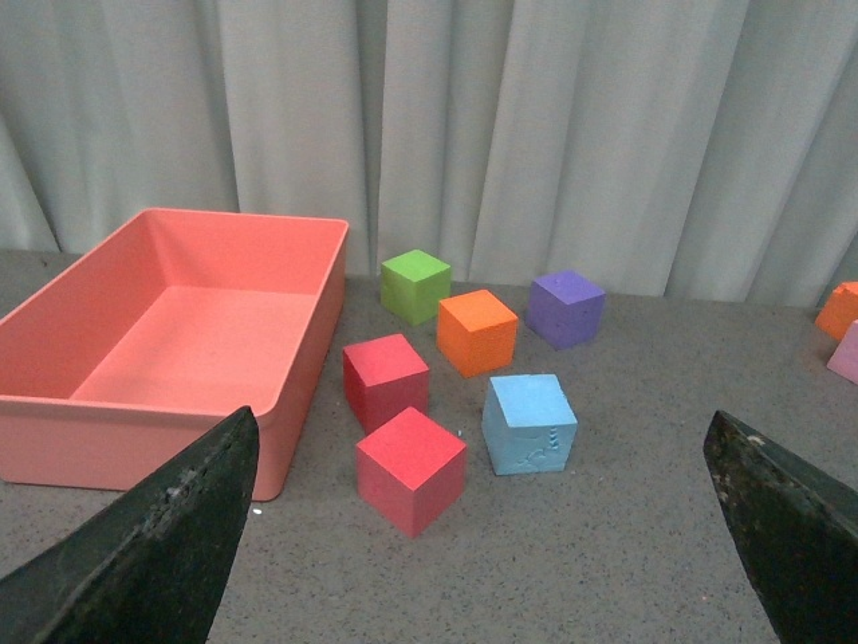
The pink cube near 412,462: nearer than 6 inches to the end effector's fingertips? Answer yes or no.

no

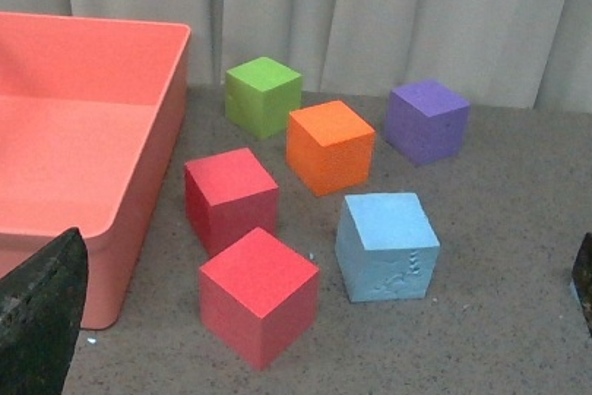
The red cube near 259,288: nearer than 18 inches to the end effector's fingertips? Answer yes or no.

yes

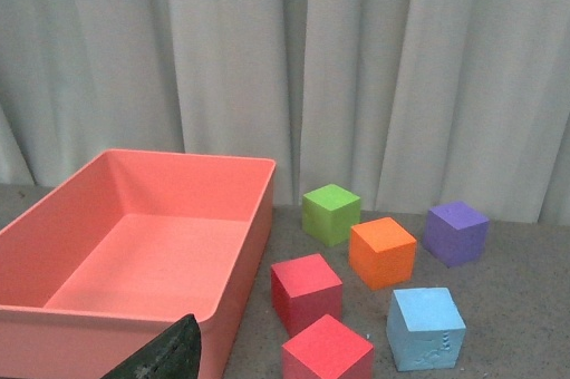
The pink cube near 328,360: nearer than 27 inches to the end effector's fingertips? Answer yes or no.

yes

